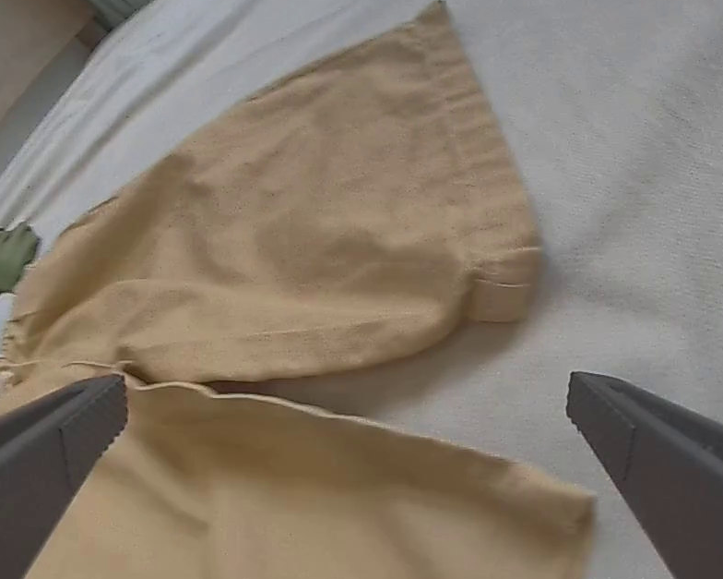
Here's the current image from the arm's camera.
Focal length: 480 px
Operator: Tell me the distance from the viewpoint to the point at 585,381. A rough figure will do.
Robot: about 0.09 meters
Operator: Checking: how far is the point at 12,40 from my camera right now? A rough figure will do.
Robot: about 0.92 meters
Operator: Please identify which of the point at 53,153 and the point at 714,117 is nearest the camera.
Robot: the point at 714,117
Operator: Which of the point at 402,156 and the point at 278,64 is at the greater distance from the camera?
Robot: the point at 278,64
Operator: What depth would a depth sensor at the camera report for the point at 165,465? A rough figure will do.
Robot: about 0.22 meters
